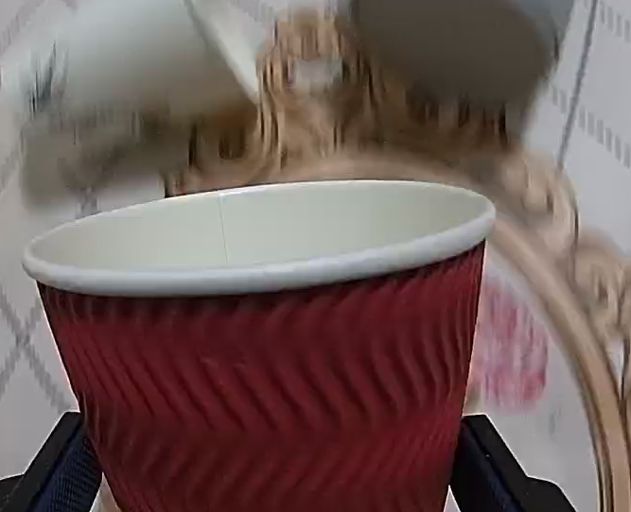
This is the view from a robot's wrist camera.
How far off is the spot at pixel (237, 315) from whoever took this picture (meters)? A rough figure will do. 0.07 meters
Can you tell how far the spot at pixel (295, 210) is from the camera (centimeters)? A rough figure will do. 15 centimeters
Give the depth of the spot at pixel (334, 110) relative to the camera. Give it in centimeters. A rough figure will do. 23 centimeters
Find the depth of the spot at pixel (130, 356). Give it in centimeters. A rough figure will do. 7 centimeters
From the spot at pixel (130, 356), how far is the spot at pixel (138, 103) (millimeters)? 148 millimeters
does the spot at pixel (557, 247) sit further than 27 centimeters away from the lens No
